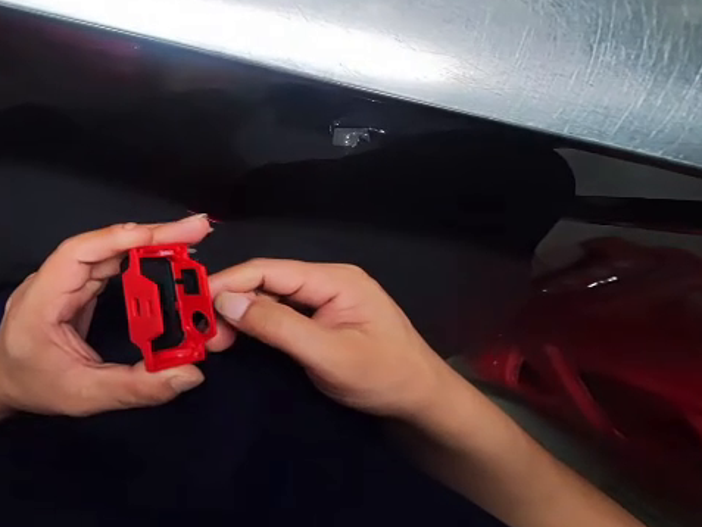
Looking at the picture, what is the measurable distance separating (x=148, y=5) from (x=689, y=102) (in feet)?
0.807

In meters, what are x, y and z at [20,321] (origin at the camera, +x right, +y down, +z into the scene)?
(-0.131, 0.040, 0.175)

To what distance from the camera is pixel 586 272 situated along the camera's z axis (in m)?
1.216

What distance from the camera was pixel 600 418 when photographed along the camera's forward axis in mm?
1145

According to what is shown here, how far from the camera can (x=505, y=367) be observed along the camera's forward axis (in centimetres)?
116.9

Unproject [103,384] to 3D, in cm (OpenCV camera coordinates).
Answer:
(-9.5, 7.0, 18.8)

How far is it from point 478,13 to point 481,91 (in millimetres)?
46

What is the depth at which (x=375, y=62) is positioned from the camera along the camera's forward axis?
0.224 m

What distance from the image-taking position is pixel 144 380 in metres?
0.190

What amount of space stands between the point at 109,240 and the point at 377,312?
12.3cm

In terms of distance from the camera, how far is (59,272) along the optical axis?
0.570 feet

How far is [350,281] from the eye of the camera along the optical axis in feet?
0.801

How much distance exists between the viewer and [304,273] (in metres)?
0.240

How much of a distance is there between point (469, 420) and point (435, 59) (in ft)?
0.685

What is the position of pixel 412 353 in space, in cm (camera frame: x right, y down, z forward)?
(2.1, 4.9, 24.8)

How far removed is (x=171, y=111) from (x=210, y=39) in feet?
1.811

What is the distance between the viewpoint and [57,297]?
0.580 ft
